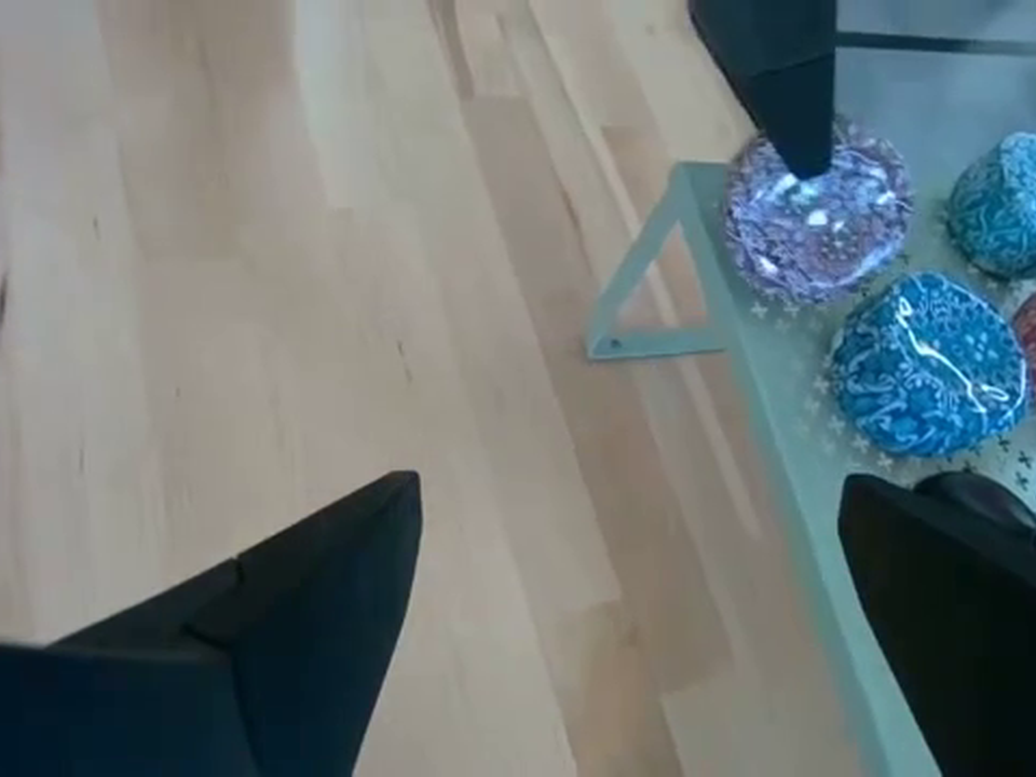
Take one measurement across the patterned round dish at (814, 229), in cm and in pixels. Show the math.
True span ≈ 6.6 cm
Opposite edges: (725, 234), (912, 189)
Span in the image = √((912 − 725)² + (234 − 189)²) = 192 px
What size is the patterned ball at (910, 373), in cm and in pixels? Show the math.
True span ≈ 6.8 cm
Opposite edges: (840, 406), (1011, 328)
Span in the image = √((1011 − 840)² + (406 − 328)²) = 188 px
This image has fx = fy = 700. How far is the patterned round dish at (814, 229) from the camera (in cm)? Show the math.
Depth = focal length × true span ÷ span in the image = 700 × 6.6 ÷ 192 = 24.1 cm
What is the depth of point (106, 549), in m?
0.278
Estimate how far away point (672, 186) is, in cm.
29.5
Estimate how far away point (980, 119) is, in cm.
220.3
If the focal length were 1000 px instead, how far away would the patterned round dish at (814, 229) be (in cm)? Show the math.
Depth = focal length × true span ÷ span in the image = 1000 × 6.6 ÷ 192 = 34.4 cm
